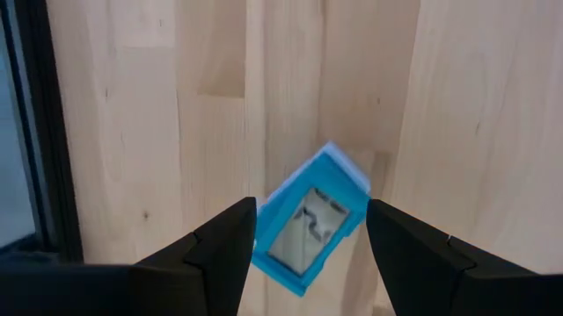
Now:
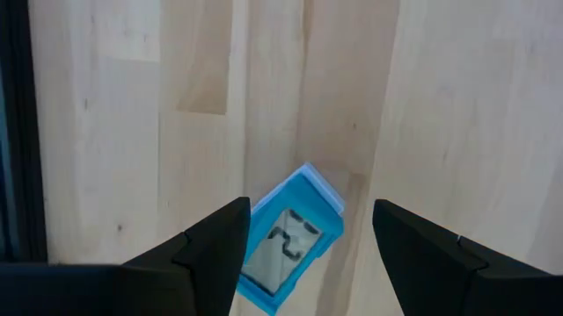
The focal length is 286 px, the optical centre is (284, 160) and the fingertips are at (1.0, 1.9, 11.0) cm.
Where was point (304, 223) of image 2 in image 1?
[331, 202]
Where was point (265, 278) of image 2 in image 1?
[292, 259]
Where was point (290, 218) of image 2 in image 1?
[316, 197]
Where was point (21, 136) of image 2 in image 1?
[49, 131]
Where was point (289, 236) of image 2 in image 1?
[316, 216]
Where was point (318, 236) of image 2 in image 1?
[346, 215]
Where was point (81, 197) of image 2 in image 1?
[108, 188]
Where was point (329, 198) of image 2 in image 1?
[354, 178]
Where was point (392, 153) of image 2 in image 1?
[420, 126]
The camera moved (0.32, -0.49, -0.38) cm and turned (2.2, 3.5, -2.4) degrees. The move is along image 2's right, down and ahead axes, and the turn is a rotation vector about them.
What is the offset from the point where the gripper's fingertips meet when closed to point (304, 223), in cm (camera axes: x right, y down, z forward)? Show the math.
Same point in image 1: (331, 202)
Lens distortion: small, but the parallax is too slight for a reliable depth
Depth ~ 13.4 cm
Right of the camera = (x - centre x) * depth / focal length = (304 - 284) * 13.4 / 286 = 0.9 cm
Down from the camera = (y - centre y) * depth / focal length = (223 - 160) * 13.4 / 286 = 3.0 cm
From the fingertips = (right, down, depth) - fingertips = (0.9, 3.0, 13.4) - (1.0, 1.9, 11.0) = (-0.1, 1.1, 2.4) cm
If I closed now, would that point be between the fingertips? no
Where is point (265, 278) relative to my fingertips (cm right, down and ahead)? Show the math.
Same point in image 1: (292, 259)
Lens distortion: small
Without the rotation = (292, 259) rotated by (-2.2, -3.5, 2.4) degrees = (270, 271)
Disparity in y = 271 - 278 = -7 px, too small to triangulate
Depth ~ 14.5 cm
Right of the camera = (x - centre x) * depth / focal length = (265 - 284) * 14.5 / 286 = -1.0 cm
Down from the camera = (y - centre y) * depth / focal length = (278 - 160) * 14.5 / 286 = 6.0 cm
From the fingertips = (right, down, depth) - fingertips = (-1.0, 6.0, 14.5) - (1.0, 1.9, 11.0) = (-2.0, 4.1, 3.5) cm
If I closed now, would that point be between the fingertips? no
